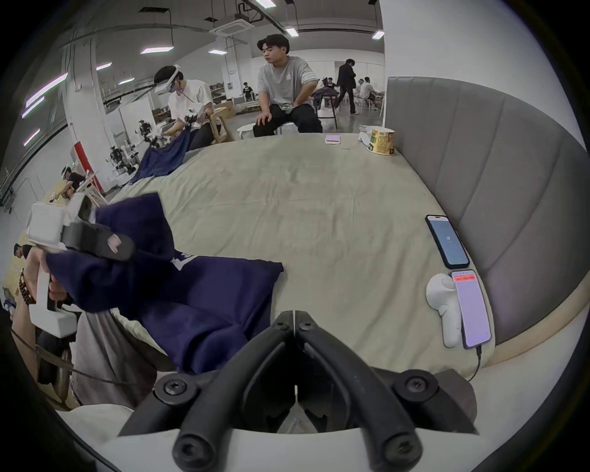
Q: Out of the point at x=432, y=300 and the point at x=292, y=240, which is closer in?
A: The point at x=432, y=300.
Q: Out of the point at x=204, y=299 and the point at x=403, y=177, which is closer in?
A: The point at x=204, y=299.
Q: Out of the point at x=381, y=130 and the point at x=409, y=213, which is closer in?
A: The point at x=409, y=213.
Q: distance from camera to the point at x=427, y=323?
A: 8.5 inches.
